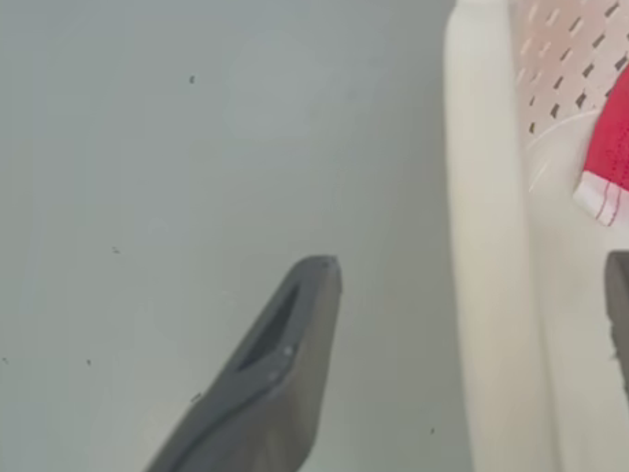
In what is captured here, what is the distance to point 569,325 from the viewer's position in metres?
0.23

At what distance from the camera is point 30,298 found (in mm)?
283

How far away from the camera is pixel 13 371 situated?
0.917ft

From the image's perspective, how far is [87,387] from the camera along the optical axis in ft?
0.90

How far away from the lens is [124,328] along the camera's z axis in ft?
0.90

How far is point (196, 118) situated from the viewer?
0.28m

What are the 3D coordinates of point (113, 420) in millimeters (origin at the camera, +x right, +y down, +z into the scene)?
(-69, 65, 269)

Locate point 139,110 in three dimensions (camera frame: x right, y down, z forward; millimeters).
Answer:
(-68, -51, 288)

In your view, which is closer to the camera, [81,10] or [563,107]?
[563,107]

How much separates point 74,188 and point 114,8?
77mm

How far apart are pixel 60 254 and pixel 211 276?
58 millimetres

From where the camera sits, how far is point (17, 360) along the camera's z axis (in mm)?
280

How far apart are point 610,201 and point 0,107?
242 mm

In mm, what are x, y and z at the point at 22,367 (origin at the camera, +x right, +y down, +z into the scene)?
(-103, 46, 279)

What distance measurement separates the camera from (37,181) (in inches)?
11.44

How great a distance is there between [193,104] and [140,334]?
9.0cm

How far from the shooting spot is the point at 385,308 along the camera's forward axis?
25.7 cm

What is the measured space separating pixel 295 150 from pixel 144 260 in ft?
0.23

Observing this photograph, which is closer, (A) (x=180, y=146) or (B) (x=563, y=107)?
(B) (x=563, y=107)

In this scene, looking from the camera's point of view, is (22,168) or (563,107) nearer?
(563,107)

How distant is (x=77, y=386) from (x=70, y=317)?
25 mm
